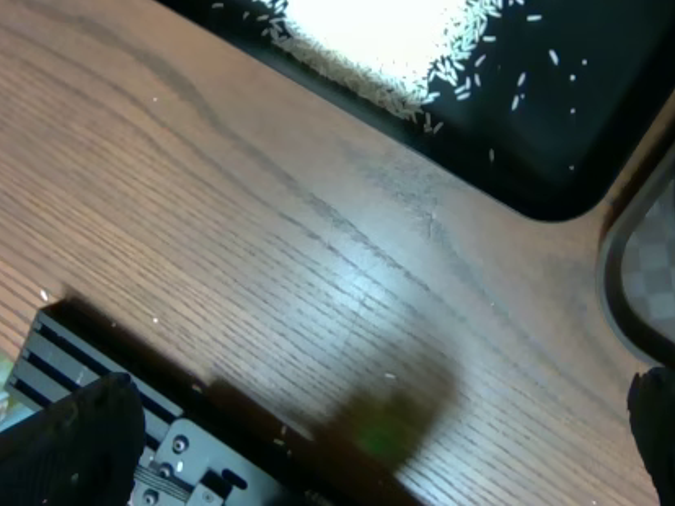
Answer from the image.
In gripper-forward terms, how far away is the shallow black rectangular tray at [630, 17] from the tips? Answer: around 187 mm
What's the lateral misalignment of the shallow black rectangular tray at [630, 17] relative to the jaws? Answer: right: 114 mm
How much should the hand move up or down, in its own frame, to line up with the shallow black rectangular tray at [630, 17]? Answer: up: 47 mm
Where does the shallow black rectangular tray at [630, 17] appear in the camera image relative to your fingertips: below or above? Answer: above
